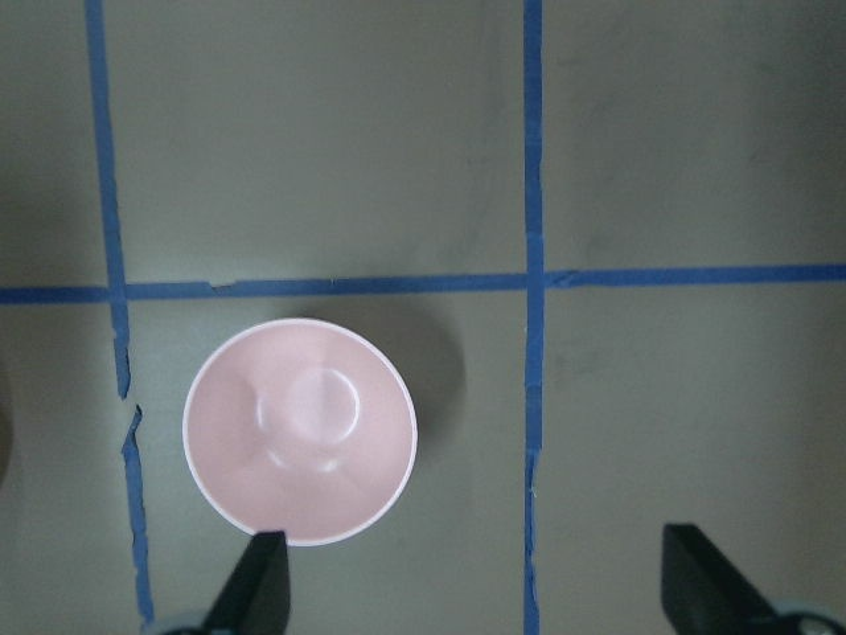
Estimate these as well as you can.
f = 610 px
Only counting the approach direction, the bowl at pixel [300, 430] is forward of the fingertip plane by 20 cm.
To be in line with the bowl, the fingertips should slide 9 cm left.
